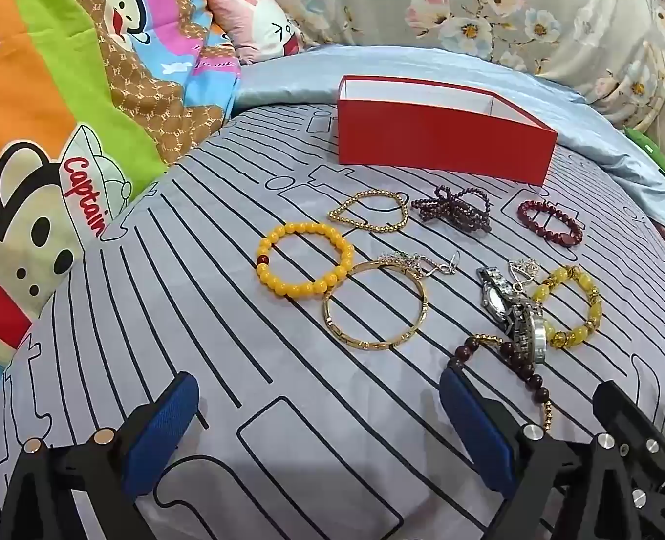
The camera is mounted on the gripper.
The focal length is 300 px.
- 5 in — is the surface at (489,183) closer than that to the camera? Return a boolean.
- false
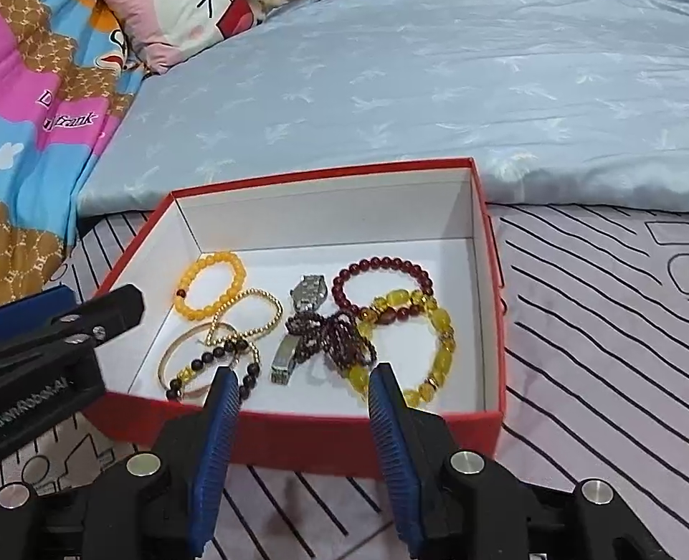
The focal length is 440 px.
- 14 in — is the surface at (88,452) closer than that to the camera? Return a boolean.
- true
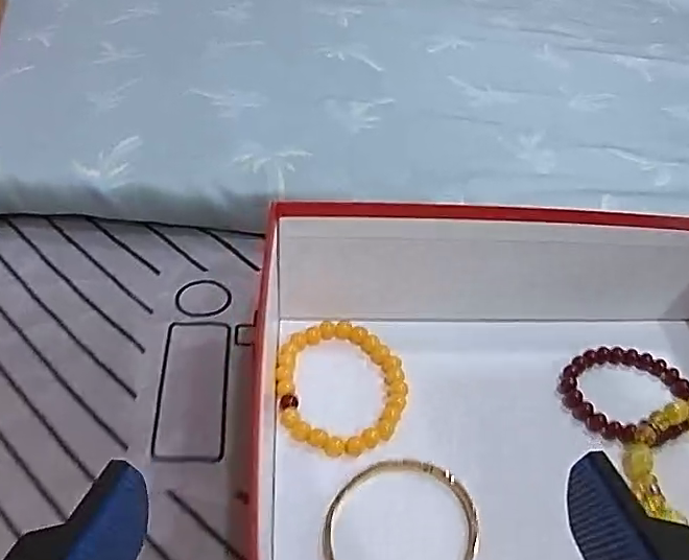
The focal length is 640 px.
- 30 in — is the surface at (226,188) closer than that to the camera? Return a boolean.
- true
